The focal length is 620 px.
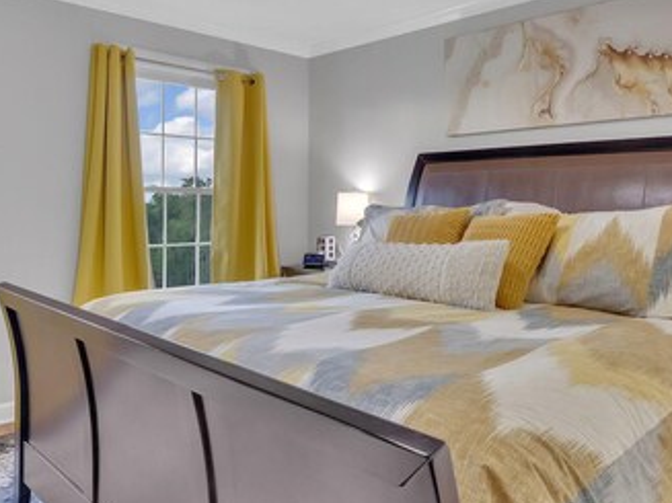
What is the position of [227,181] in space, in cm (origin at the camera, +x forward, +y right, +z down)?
(402, -69, -45)

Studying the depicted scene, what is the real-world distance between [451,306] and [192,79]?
2598 mm

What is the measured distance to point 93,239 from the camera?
3.48 meters

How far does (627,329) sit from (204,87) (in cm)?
315

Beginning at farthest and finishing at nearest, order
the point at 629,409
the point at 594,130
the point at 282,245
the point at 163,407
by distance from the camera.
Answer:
1. the point at 282,245
2. the point at 594,130
3. the point at 163,407
4. the point at 629,409

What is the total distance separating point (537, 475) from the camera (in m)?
0.94

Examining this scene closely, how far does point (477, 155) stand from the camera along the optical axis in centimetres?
336

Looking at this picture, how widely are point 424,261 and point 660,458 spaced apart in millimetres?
1168

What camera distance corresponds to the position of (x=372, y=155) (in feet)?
13.3

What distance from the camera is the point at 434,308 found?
6.81 ft

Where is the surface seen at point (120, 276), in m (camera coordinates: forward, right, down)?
(3.53, -1.18, 0.13)

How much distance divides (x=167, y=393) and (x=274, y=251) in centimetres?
286

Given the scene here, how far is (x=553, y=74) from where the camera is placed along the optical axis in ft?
10.0

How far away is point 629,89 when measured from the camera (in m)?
2.77

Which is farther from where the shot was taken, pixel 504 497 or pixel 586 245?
pixel 586 245

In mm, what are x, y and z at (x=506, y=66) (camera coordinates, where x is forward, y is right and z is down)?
(3250, 933, -1006)

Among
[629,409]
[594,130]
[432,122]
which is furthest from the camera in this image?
[432,122]

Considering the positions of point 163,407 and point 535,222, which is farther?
point 535,222

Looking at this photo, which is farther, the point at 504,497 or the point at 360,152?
the point at 360,152

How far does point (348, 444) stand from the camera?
87cm

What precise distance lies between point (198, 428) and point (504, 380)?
623mm

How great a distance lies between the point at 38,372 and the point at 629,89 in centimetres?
270

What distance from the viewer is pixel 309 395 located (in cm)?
98
